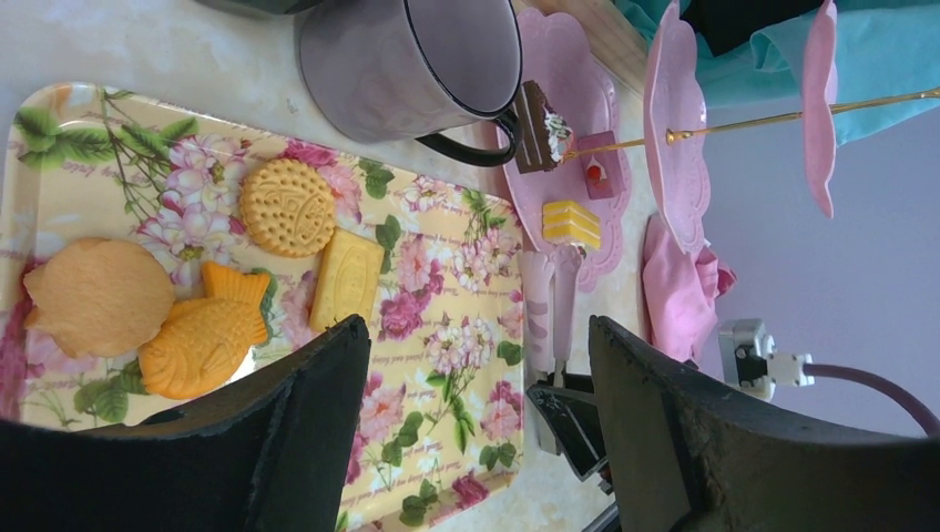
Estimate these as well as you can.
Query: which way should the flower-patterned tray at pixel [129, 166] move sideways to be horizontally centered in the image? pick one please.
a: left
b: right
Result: b: right
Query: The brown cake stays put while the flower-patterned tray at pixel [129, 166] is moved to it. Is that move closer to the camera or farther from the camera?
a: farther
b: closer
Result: a: farther
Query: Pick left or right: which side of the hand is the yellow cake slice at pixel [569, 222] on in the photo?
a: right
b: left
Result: a: right
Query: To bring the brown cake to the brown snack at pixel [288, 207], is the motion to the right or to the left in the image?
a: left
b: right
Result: a: left
